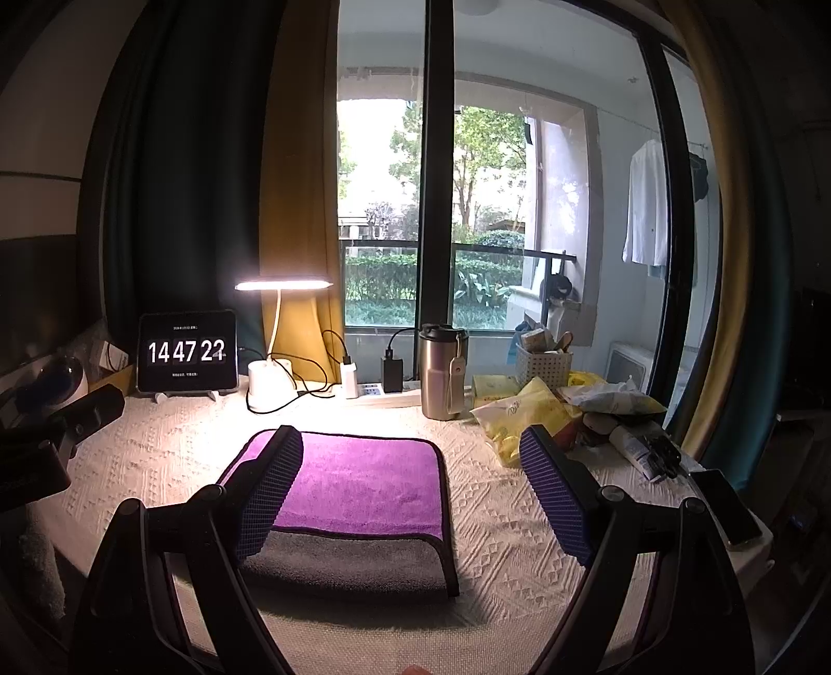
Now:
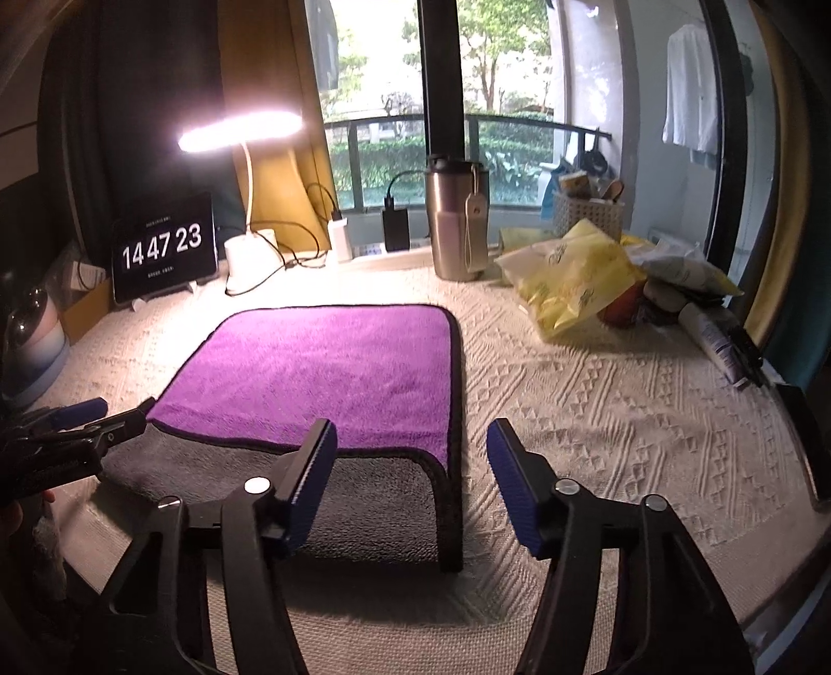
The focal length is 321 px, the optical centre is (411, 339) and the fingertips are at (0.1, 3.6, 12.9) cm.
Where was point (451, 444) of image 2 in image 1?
[444, 531]
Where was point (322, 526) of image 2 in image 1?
[374, 575]
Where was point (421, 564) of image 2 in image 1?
[437, 591]
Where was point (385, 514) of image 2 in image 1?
[411, 568]
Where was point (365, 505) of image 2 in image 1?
[398, 565]
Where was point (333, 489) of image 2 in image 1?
[374, 557]
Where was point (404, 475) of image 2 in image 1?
[419, 548]
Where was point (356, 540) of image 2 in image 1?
[397, 580]
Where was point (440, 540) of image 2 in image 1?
[447, 579]
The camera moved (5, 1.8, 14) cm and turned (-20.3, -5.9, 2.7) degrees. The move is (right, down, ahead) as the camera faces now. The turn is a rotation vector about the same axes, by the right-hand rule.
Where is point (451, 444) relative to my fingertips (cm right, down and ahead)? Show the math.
Match in image 1: (444, 531)
Lens distortion: too large to triangulate
Depth by eye ≈ 21.0 cm
Right of the camera ≈ 2.7 cm
Down from the camera ≈ 7.1 cm
Offset = (right, down, depth) − fingertips = (2.7, 7.1, 21.0) − (0.1, 3.6, 12.9) = (2.6, 3.5, 8.1) cm
Is that point where the fingertips would close? no
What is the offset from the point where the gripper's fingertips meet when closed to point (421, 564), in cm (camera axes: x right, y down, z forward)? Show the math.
Match in image 1: (437, 591)
Lens distortion: too large to triangulate
Depth by eye ≈ 12.7 cm
Right of the camera ≈ 0.5 cm
Down from the camera ≈ 10.9 cm
Offset = (right, down, depth) − fingertips = (0.5, 10.9, 12.7) − (0.1, 3.6, 12.9) = (0.4, 7.3, -0.2) cm
Is that point where the fingertips would close? no
